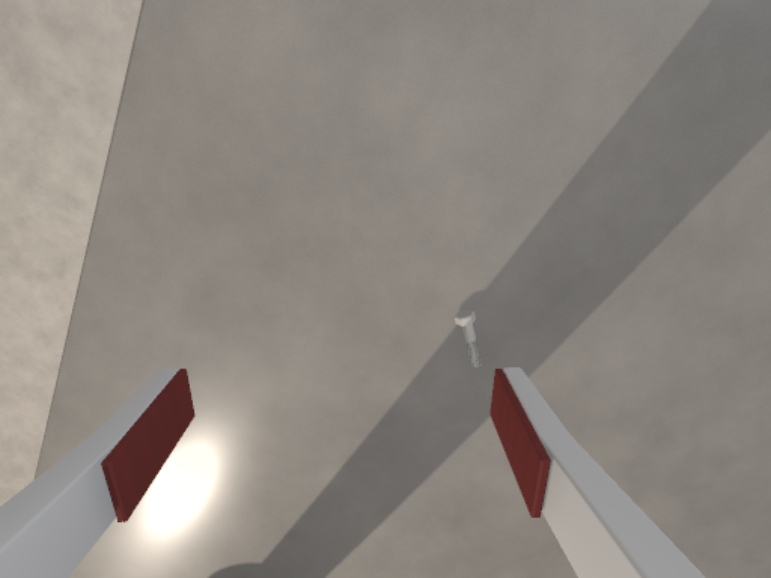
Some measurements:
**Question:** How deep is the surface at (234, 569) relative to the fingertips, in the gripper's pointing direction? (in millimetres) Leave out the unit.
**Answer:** 104

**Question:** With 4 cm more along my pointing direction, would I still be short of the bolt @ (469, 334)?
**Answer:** yes

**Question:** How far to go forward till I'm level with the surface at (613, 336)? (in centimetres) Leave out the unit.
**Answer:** 9.6

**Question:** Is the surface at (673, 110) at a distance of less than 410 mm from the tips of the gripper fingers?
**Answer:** yes

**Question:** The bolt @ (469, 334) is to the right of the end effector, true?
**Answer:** yes

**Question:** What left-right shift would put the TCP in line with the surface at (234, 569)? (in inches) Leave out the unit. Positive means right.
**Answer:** -3.7

